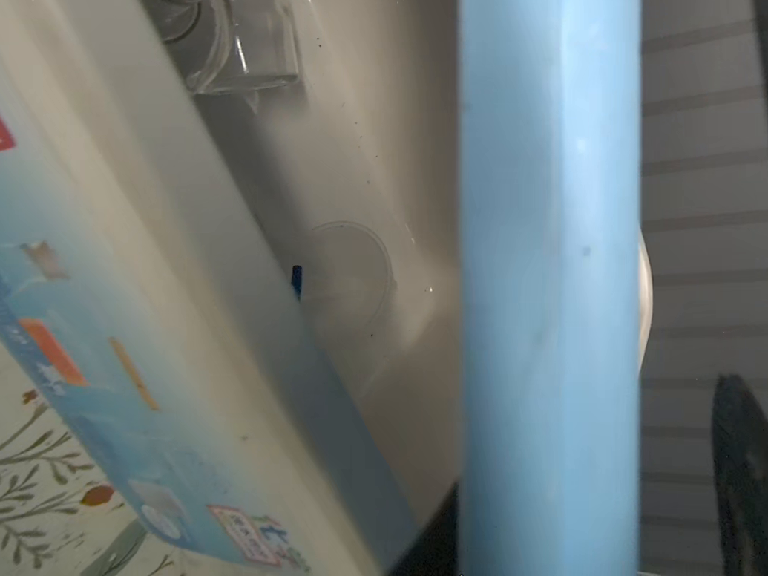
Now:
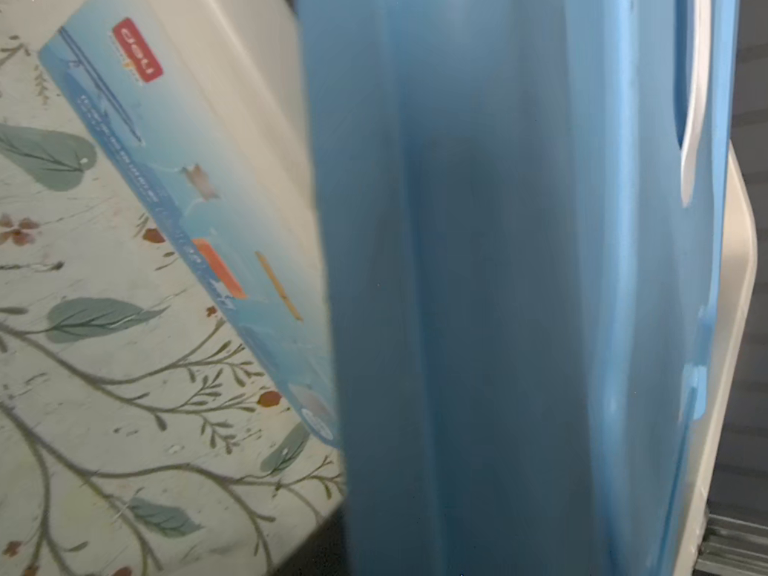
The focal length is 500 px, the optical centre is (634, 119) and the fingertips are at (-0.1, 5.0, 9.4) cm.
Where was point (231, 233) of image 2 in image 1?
[78, 316]
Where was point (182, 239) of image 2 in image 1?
[4, 317]
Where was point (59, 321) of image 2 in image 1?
out of view
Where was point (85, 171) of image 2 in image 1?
out of view
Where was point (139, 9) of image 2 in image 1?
out of view
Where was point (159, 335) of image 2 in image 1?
out of view
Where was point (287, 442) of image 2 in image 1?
[116, 545]
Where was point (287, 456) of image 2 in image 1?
[115, 562]
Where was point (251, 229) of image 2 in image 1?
[107, 314]
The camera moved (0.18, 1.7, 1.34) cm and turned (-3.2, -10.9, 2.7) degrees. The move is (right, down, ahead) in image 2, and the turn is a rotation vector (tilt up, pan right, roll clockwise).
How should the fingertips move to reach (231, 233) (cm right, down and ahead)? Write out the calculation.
In image 1: (78, 316)
Lens distortion: small, but non-square pixels can throw off triangulation
Depth by eye ~ 16.7 cm
Right of the camera ~ -13.5 cm
Down from the camera ~ 3.6 cm
Offset = (right, down, depth) - fingertips = (-13.5, 3.6, 16.7) - (-0.1, 5.0, 9.4) = (-13.4, -1.4, 7.3) cm
Would closing now pinch that exact spot? no
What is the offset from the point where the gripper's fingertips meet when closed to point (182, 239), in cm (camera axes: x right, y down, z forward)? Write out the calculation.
In image 1: (4, 317)
Lens distortion: small, but non-square pixels can throw off triangulation
Depth by eye ~ 18.6 cm
Right of the camera ~ -16.8 cm
Down from the camera ~ 4.2 cm
Offset = (right, down, depth) - fingertips = (-16.8, 4.2, 18.6) - (-0.1, 5.0, 9.4) = (-16.7, -0.8, 9.2) cm
Would closing now pinch that exact spot? no
